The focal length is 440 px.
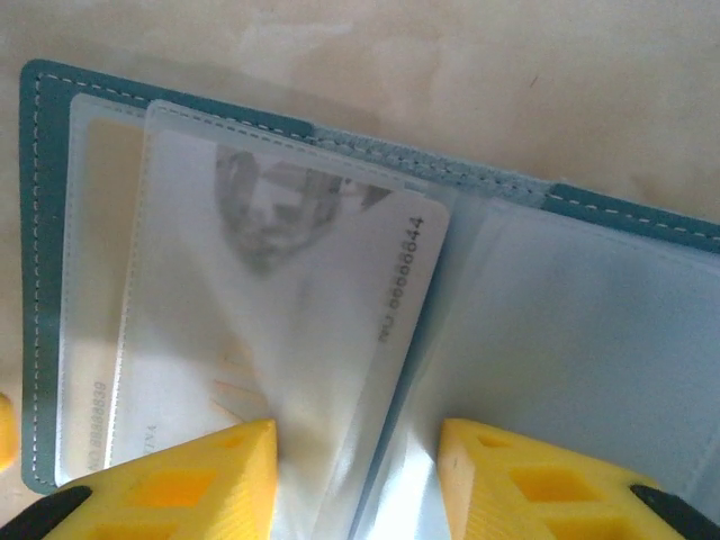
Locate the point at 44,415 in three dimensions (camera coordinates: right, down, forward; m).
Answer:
(-0.079, 0.035, 0.109)

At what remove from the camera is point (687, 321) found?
0.073 metres

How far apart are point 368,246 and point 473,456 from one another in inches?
1.54

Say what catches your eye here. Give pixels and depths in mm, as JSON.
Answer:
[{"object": "card holder", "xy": [45, 281], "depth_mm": 99}]

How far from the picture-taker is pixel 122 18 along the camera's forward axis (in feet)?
0.285

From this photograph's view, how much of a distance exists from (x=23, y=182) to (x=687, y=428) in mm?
142

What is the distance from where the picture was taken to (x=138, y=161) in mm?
83

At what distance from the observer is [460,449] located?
3.09 inches

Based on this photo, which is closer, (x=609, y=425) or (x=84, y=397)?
(x=609, y=425)

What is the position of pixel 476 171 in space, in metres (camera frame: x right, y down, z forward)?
(0.021, -0.019, 0.079)

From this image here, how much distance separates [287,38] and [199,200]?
35 mm

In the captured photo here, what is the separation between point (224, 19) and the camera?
0.274 feet

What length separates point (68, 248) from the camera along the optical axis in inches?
3.68

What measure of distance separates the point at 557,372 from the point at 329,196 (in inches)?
2.01

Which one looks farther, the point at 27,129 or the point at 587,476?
the point at 27,129

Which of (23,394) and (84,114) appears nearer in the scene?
(84,114)

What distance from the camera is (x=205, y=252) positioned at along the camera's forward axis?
0.082 meters

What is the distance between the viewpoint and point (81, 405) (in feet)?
0.330
